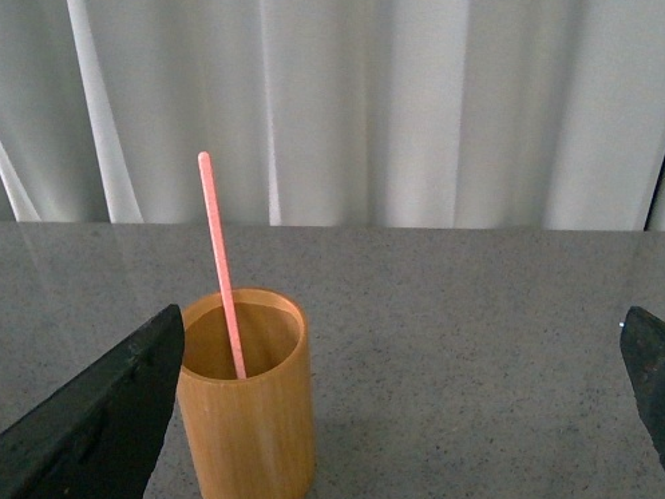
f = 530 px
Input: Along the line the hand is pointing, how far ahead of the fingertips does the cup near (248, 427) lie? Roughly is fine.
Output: 4 in
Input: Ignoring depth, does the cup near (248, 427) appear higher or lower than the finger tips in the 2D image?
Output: Lower
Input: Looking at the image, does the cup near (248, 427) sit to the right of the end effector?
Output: No
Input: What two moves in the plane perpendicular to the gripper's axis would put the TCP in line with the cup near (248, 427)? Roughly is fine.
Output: 2 in left / 7 in down
